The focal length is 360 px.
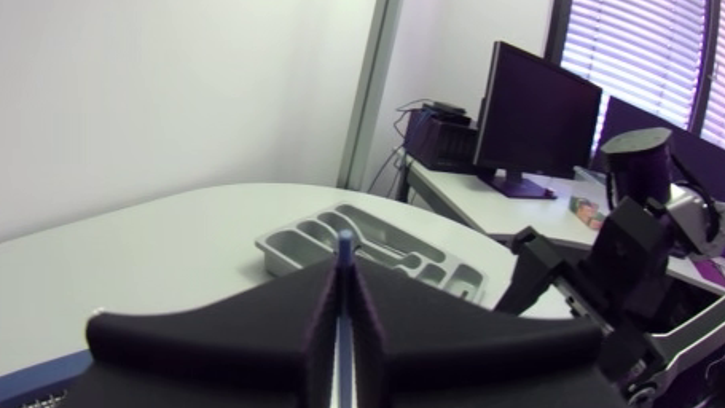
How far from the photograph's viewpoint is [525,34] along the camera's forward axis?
5.879 feet

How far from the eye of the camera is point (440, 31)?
1.944 meters

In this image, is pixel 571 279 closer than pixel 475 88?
Yes

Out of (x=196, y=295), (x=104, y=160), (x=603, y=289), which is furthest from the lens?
(x=104, y=160)

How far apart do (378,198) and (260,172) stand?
35.6 centimetres

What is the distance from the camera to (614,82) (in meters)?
1.809

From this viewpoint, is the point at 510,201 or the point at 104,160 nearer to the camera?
the point at 104,160

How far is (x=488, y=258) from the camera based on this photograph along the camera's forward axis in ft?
2.704

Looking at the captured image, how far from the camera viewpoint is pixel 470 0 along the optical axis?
1.852 m

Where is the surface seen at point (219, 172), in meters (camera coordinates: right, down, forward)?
(-0.378, -0.077, 0.897)

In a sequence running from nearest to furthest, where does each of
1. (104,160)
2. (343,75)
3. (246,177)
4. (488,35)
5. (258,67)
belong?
(104,160)
(258,67)
(246,177)
(343,75)
(488,35)

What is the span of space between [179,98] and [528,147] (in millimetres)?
1208

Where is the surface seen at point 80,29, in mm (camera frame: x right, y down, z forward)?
(-500, -297, 437)

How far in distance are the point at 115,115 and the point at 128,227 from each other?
0.225 meters

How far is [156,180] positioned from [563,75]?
57.06 inches

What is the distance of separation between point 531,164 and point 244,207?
1099mm

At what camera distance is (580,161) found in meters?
1.432

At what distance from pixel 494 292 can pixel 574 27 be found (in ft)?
6.594

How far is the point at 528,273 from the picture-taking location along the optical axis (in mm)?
243

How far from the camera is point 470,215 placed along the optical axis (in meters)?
1.061

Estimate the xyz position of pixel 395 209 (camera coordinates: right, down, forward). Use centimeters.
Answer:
(9.2, 1.6, 98.9)

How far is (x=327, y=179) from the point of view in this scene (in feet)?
4.589

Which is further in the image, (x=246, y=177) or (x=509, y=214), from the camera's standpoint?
(x=509, y=214)
